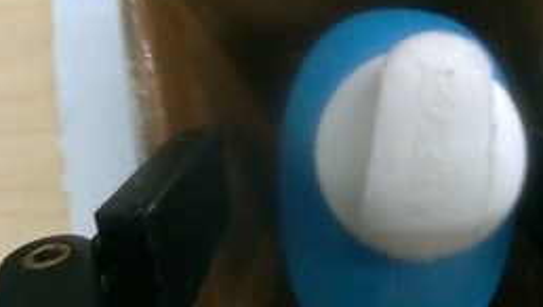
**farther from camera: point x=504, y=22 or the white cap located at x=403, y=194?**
point x=504, y=22

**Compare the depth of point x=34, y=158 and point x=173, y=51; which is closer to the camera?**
point x=173, y=51

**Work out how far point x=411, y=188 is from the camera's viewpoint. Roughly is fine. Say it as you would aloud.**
seven centimetres

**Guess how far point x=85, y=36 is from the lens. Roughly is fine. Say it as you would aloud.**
thirty centimetres

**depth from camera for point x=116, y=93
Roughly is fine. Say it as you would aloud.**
thirty centimetres

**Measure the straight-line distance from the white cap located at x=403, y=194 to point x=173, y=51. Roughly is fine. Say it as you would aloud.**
eight centimetres

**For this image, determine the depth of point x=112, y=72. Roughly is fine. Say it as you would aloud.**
thirty centimetres

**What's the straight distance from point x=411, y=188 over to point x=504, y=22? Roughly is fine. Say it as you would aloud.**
eight centimetres

